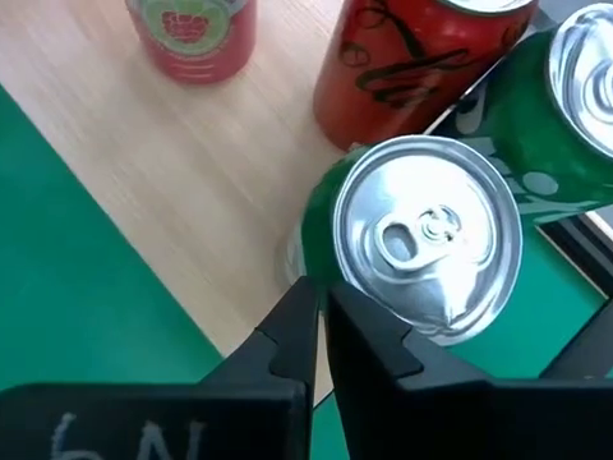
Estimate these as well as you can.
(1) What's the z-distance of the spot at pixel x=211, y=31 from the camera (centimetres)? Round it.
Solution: ~19 cm.
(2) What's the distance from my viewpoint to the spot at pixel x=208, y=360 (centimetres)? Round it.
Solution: ~25 cm.
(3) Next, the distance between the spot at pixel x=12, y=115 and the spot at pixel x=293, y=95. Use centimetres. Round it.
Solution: ~19 cm.
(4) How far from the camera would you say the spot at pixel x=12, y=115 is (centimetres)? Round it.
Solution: ~26 cm.
